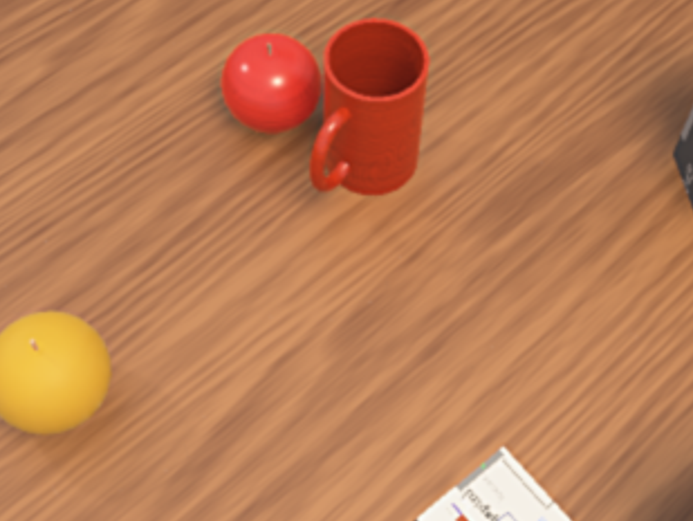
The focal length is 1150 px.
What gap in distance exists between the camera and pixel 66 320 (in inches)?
27.76

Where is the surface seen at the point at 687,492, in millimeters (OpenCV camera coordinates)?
(214, 146, 717)

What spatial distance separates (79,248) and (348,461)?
239 millimetres

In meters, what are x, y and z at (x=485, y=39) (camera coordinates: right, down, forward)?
(0.109, -0.174, 0.892)

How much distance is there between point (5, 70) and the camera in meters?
0.871

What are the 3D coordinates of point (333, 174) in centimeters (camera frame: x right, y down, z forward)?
(-0.9, -6.0, 79.3)

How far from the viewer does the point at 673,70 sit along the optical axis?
0.880 m

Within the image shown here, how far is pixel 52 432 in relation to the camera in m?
0.703

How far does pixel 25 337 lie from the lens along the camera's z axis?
0.691 metres

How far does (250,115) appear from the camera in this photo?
80.6 cm

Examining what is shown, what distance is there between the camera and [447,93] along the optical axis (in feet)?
2.841

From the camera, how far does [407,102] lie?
2.404ft

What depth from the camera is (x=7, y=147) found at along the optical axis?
0.838 m
